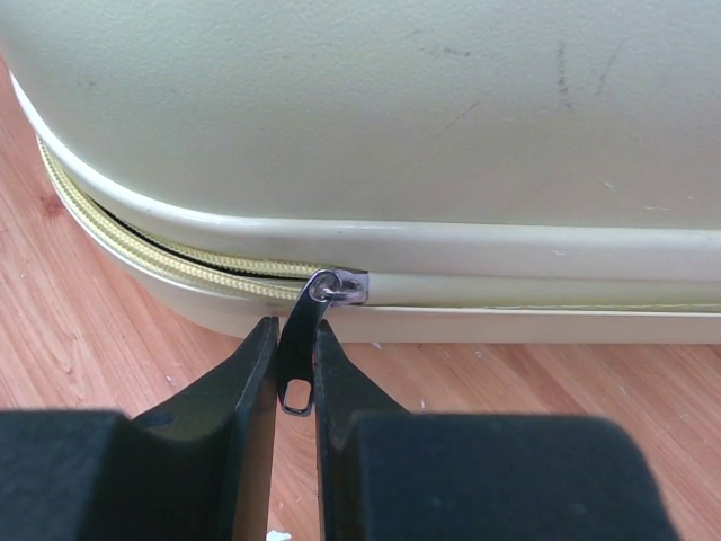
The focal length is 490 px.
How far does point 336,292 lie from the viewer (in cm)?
13.3

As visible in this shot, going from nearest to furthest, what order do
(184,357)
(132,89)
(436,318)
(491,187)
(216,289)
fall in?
1. (132,89)
2. (491,187)
3. (216,289)
4. (436,318)
5. (184,357)

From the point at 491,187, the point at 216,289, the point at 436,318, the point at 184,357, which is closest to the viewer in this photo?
the point at 491,187

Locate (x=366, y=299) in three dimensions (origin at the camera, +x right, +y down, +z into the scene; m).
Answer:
(0.002, 0.008, 0.141)

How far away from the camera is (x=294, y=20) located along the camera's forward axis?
79mm

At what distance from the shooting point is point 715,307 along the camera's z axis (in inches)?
6.64

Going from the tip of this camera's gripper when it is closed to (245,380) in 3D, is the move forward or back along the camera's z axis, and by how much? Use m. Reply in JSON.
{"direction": "back", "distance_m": 0.054}

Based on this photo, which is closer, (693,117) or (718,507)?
(693,117)

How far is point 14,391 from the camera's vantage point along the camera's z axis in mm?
218

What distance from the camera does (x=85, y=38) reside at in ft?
0.27

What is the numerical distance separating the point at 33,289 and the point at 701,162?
0.28 metres

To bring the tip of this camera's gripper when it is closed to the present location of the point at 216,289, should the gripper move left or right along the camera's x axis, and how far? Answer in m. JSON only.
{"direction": "left", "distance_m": 0.021}

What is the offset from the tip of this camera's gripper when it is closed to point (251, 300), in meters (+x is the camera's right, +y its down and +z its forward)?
(-0.011, -0.010, -0.010)

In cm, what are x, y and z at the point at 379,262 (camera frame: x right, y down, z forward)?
(0.5, -0.2, 12.9)

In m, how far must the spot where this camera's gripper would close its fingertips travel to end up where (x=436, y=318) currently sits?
0.05

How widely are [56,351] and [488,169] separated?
0.23 m

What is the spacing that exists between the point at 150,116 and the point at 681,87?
10.0 centimetres

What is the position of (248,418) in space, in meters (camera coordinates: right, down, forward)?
(-0.019, 0.025, 0.079)

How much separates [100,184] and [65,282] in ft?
0.54

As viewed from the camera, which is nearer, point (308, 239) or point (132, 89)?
point (132, 89)

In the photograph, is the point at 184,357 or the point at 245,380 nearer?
the point at 245,380

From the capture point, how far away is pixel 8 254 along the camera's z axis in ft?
0.81

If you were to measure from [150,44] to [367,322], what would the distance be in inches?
4.08

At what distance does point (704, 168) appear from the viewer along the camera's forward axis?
10.9cm

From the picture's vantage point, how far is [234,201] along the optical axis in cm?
11.2

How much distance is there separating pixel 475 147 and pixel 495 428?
0.08m

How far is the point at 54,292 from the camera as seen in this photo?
241mm
